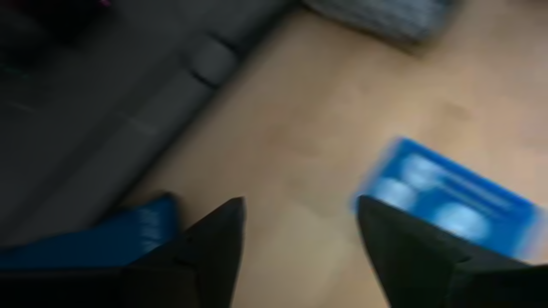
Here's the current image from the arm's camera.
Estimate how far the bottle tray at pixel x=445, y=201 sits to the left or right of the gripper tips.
Right: 18.2 centimetres
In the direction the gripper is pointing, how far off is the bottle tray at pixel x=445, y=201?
Roughly 18.2 centimetres
